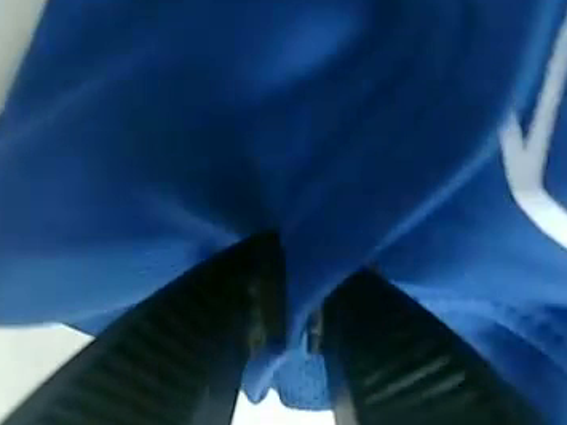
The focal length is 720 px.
Looking through the camera, the blue shirt at (280,11) is about 5.2 in away.
Of point (11,53) and point (206,377), the more remote from the camera is point (11,53).
The camera sees point (301,158) at a depth of 5.5 in.
Seen from the camera, point (134,417) lies at a depth of 3.7 in.
Measured from the camera, point (467,358) is 4.1 in away.
A string stretched from point (467,358) to point (11,53) would measure 4.0 in.
Looking through the camera, point (299,91) is about 5.4 in away.
